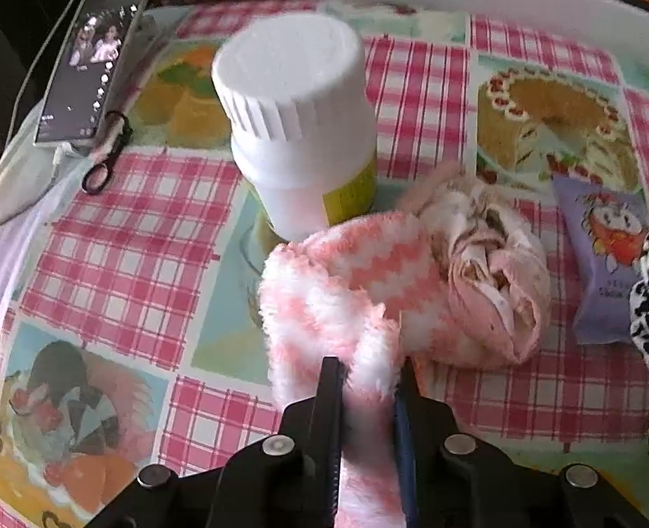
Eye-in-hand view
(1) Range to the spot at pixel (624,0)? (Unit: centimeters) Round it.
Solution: 22 centimeters
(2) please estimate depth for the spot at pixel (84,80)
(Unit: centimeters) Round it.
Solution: 25 centimeters
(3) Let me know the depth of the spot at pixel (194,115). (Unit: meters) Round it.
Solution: 0.25 meters
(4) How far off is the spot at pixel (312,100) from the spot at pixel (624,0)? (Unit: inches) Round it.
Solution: 14 inches
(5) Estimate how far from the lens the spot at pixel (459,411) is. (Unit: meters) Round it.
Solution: 0.16 meters
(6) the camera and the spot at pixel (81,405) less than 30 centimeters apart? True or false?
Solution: true
